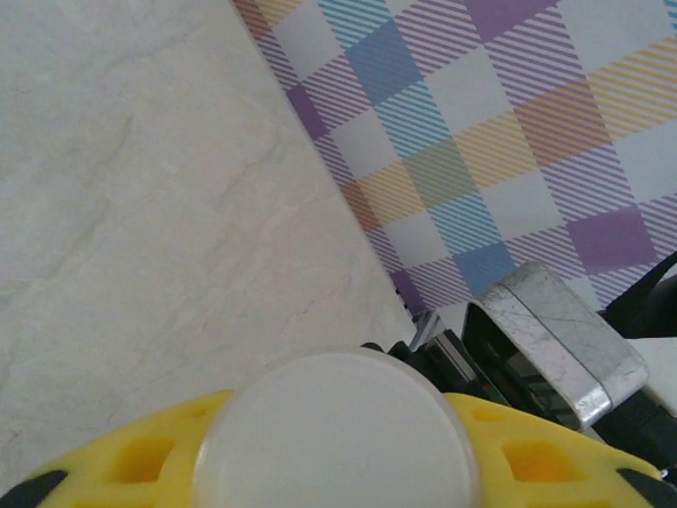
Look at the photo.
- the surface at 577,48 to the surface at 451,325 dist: 46.7 cm
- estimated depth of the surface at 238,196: 53.5 cm
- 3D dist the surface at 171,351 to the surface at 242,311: 9.3 cm
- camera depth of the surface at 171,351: 42.8 cm
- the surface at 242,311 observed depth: 50.1 cm
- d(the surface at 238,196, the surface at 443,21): 33.7 cm
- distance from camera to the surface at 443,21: 56.7 cm
